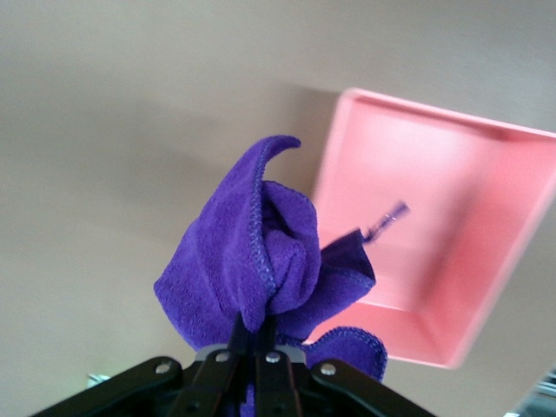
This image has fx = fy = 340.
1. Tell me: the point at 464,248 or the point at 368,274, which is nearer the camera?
point at 368,274
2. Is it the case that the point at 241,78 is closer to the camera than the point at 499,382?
yes
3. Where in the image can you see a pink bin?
434,225
